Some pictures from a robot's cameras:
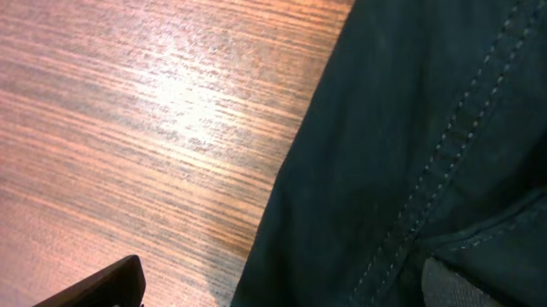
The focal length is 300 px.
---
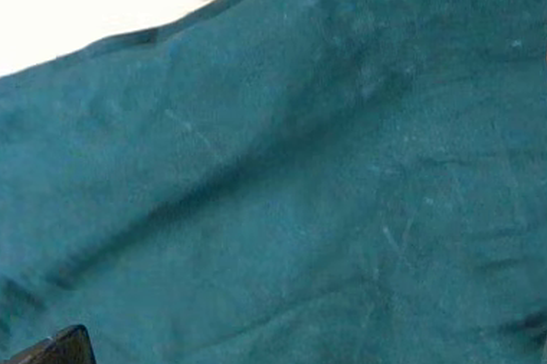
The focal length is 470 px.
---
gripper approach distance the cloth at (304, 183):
12.7 centimeters
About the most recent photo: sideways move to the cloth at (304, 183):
1.2 centimeters to the left
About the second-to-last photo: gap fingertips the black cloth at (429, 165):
5.8 centimeters
